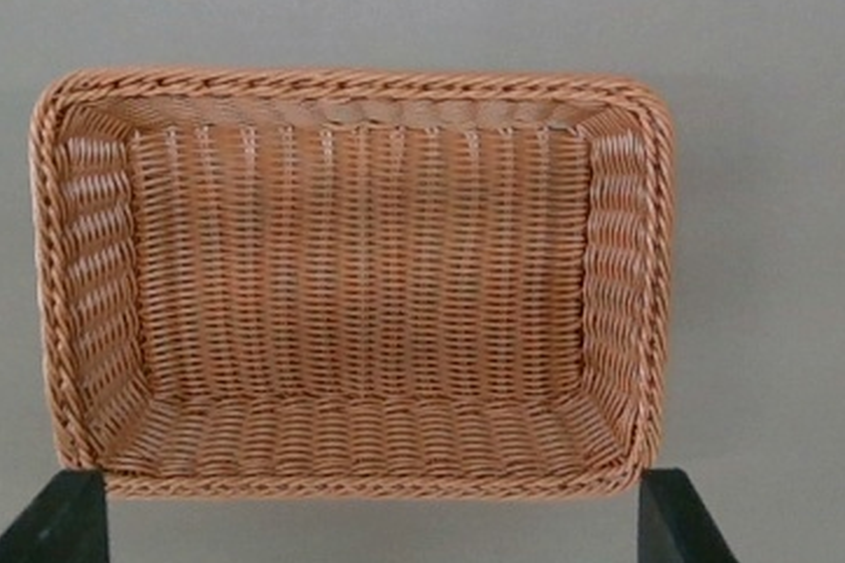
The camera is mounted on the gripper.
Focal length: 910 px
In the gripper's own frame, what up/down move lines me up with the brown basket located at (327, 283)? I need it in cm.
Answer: It's 5.5 cm down in the gripper's frame.
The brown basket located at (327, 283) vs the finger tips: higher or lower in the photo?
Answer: In the photo, the brown basket located at (327, 283) appears higher than the finger tips.
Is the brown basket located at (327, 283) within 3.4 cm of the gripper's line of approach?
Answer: Nope
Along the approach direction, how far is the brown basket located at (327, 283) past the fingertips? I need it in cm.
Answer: About 38.6 cm, forward only.
